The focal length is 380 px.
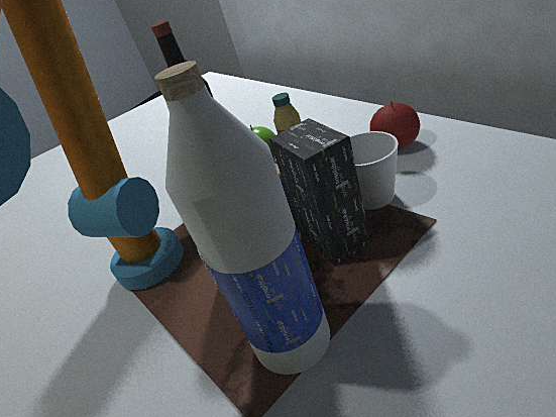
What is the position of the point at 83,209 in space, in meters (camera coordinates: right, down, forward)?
(-0.265, 0.001, 0.516)

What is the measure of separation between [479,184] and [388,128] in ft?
0.540

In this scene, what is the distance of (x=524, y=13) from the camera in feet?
2.154

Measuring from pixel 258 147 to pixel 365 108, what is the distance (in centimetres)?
62.4

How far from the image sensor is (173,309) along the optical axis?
1.716 feet

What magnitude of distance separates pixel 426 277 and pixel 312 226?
0.148m

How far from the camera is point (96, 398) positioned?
1.466 ft

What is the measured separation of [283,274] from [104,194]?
1.002ft

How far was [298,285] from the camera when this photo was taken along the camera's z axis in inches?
13.59

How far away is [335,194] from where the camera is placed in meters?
0.451

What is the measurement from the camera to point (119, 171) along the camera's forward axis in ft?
1.693

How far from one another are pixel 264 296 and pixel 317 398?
129 mm

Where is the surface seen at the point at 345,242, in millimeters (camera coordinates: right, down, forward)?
(87, 44, 495)

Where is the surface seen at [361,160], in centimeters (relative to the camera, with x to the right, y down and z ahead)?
(13.0, -7.5, 59.8)

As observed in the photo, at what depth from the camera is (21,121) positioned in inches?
8.80

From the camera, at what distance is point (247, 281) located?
0.318 m

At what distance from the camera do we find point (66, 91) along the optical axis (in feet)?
1.490
